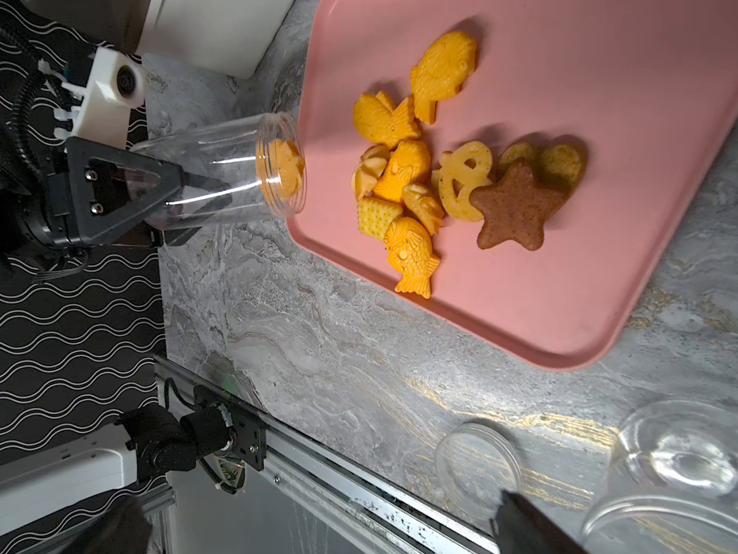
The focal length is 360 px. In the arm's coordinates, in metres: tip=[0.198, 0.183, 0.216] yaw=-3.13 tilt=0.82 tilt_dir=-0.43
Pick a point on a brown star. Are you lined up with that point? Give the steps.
Brown star: pixel (514, 211)
Spot straight below the gripper: (537, 363)
Offset right in the image ~ -0.014 m
Offset up in the image ~ 0.090 m
Image right, in the arm's axes = (cos(yaw), sin(yaw)) = (cos(-3.13), sin(-3.13)) = (-1.000, -0.012)
Image up, in the arm's axes = (-sin(yaw), cos(yaw)) = (0.012, -1.000)
Move = offset right * image right + offset up * image up = -0.014 * (-1.000, -0.012) + 0.090 * (0.012, -1.000) = (0.015, -0.090) m
Target = tip + move = (0.198, 0.183) + (0.015, -0.090) = (0.213, 0.093) m
Distance to move = sqrt(0.015**2 + (-0.090)**2) = 0.091 m
Lined up (within 0.02 m)? 0.091 >= 0.02, so no
